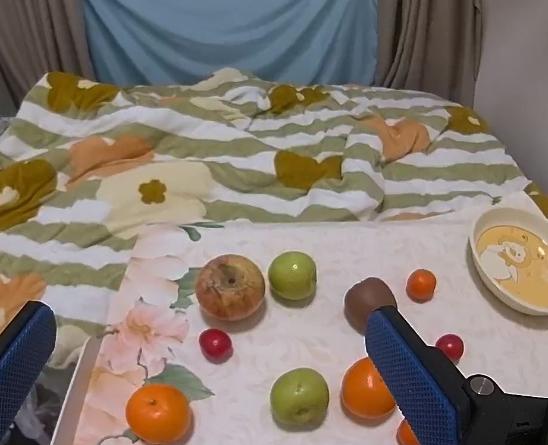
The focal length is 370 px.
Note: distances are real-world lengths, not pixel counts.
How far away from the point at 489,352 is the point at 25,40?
177.2cm

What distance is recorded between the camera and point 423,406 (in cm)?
8.0

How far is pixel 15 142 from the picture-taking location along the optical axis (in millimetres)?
896

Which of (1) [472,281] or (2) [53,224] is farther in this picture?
(2) [53,224]

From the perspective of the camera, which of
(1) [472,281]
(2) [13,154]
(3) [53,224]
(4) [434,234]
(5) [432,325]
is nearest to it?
(5) [432,325]

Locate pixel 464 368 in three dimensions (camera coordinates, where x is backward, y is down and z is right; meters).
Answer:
(-0.337, 0.158, 0.212)

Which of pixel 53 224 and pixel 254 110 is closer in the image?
pixel 53 224

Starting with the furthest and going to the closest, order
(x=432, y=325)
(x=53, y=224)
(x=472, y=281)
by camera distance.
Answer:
1. (x=53, y=224)
2. (x=472, y=281)
3. (x=432, y=325)

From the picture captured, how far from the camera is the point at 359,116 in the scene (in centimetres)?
111.3

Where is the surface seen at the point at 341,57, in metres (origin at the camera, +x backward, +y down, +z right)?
(-1.554, -0.750, 0.332)

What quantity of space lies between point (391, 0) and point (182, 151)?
1060 mm

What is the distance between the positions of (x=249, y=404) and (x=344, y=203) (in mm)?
506

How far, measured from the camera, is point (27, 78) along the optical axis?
1.257m

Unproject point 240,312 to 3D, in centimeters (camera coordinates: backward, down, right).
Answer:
(-36.1, 9.0, -3.2)

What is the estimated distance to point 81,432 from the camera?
27.4 cm

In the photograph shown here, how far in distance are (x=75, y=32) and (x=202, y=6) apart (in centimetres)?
55.7

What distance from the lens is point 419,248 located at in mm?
476

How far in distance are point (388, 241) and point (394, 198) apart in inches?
16.37

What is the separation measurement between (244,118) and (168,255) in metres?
0.785

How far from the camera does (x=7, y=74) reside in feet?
4.026

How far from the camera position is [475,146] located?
101.9 centimetres

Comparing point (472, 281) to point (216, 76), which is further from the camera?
point (216, 76)

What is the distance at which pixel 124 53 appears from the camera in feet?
4.720
